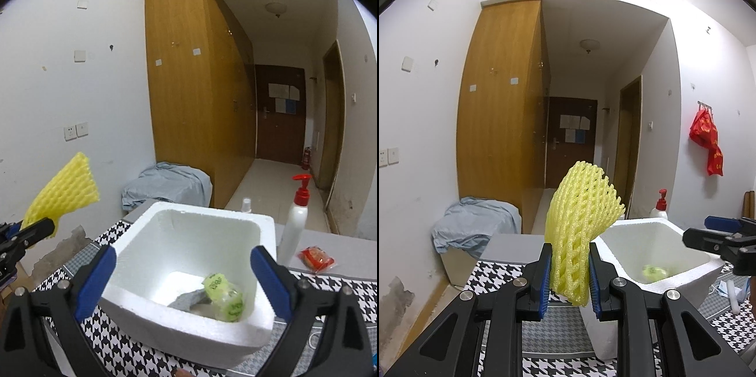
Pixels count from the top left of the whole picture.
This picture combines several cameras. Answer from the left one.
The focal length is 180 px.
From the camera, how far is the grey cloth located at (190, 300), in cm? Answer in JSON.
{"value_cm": 20.7}
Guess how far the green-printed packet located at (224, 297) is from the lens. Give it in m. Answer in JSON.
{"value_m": 0.184}
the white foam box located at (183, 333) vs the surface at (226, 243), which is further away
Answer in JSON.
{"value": "surface at (226, 243)"}
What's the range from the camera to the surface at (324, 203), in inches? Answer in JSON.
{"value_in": 71.5}
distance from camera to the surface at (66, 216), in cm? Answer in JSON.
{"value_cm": 94.1}
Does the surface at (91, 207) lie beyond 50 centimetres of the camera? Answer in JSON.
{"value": true}
